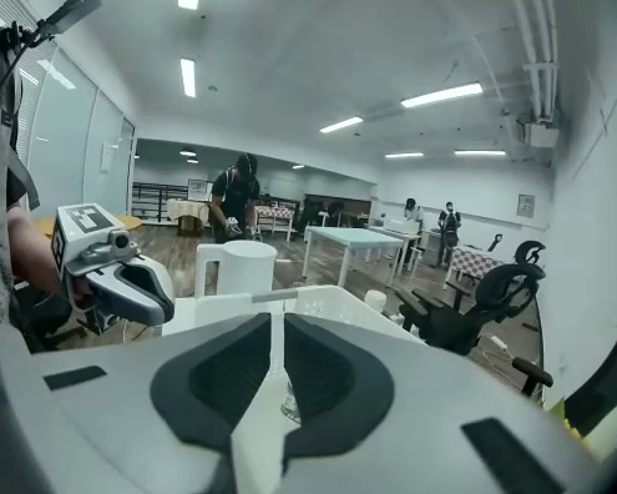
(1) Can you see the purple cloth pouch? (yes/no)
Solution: No.
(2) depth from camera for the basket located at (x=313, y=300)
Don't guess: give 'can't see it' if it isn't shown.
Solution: 0.34 m.
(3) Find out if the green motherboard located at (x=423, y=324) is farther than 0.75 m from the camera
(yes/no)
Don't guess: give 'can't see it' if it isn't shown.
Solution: can't see it
